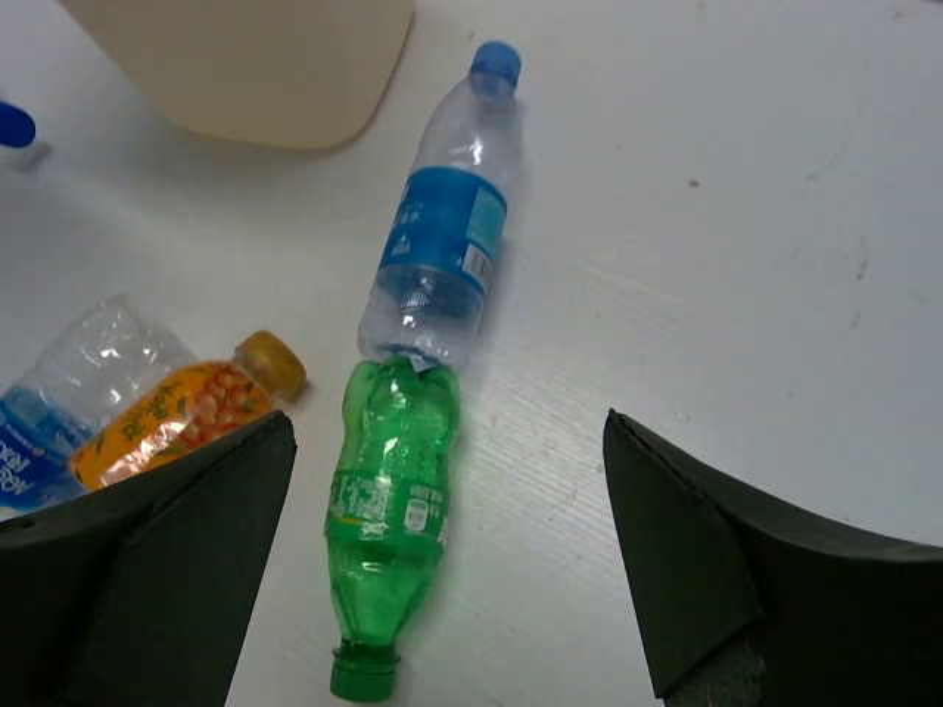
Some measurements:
(1) Setting something down next to the blue cap seen at (495, 58) but not between the orange bottle seen at (204, 401) and the blue cap seen at (495, 58), which side of the blue cap seen at (495, 58) should it go, left or right?
Solution: right
(2) If you stood beside the camera facing the same way as the lens, which side is the orange bottle seen at (204, 401) on, right or left?
Solution: left
